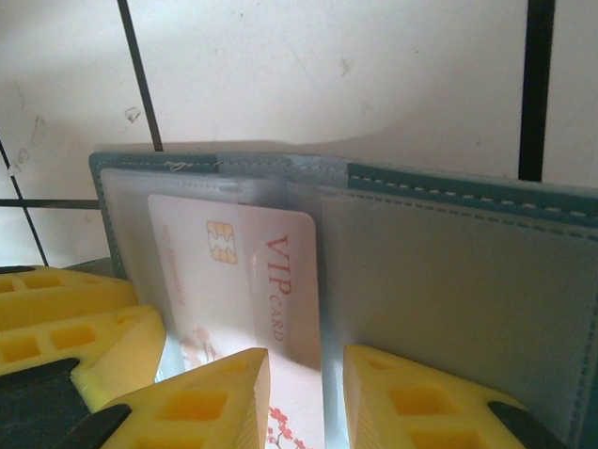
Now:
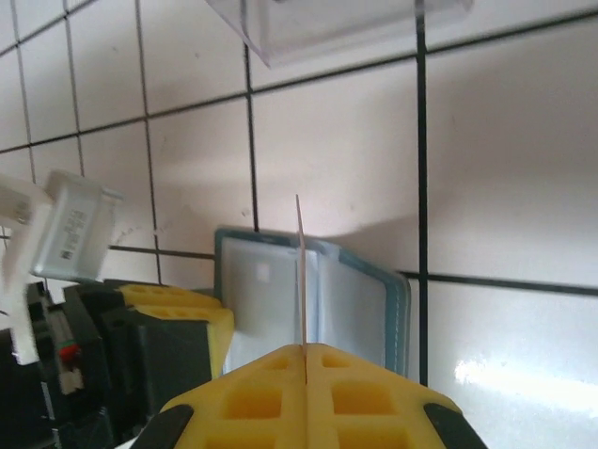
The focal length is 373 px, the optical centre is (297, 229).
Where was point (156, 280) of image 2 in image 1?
[37, 248]
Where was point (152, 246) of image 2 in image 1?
[14, 195]
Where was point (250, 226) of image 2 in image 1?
[146, 141]
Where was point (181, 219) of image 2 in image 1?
[38, 144]
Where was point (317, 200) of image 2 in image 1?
[263, 63]
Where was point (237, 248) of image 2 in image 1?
[128, 185]
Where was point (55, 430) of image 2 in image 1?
out of view
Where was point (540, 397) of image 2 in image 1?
out of view
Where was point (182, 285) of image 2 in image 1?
[72, 253]
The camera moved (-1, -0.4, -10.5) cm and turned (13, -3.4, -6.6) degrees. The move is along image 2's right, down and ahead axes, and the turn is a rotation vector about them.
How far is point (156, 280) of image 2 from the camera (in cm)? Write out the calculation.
In image 1: (37, 248)
Lens distortion: small
With the camera's turn undone = (37, 248) rotated by (-13, 3.4, 6.6) degrees = (57, 304)
Shift in x = 57 - 156 = -99 px
Pixels from centre = 57 - 297 = -240 px
Depth = (focal length * move right - pixels from centre * move ahead) / shift = (373 * (-1) - (-240) * (-10.5)) / (-99) = (-373 - 2520) / (-99) = -2893 / (-99) = 29.2 cm
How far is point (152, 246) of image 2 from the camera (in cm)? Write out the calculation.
In image 1: (14, 195)
Lens distortion: small
With the camera's turn undone = (14, 195) rotated by (-13, 3.4, 6.6) degrees = (49, 250)
Shift in x = 49 - 152 = -103 px
Pixels from centre = 49 - 297 = -248 px
Depth = (focal length * move right - pixels from centre * move ahead) / shift = (373 * (-1) - (-248) * (-10.5)) / (-103) = (-373 - 2604) / (-103) = -2977 / (-103) = 28.9 cm
